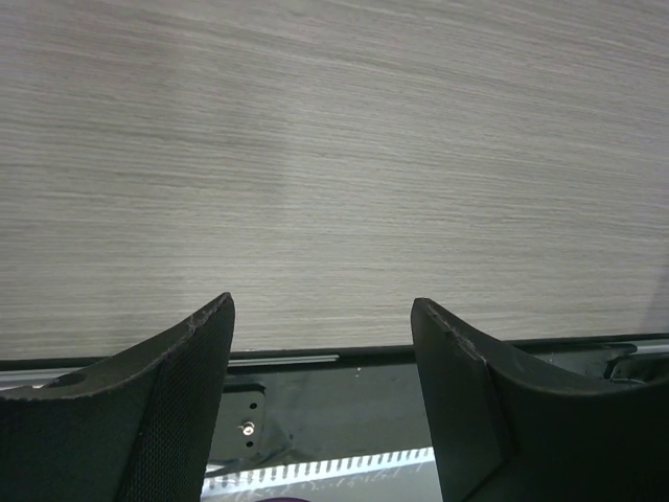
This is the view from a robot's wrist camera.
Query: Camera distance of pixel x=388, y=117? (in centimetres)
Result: 30.0 cm
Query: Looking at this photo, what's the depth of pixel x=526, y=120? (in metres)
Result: 0.337 m
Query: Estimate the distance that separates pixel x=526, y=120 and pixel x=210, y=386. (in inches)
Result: 12.9 in
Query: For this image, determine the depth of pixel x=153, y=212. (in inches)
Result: 10.8 in
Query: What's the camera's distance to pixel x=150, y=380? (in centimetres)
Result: 7.8 cm
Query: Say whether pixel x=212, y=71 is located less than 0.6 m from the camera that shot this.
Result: yes
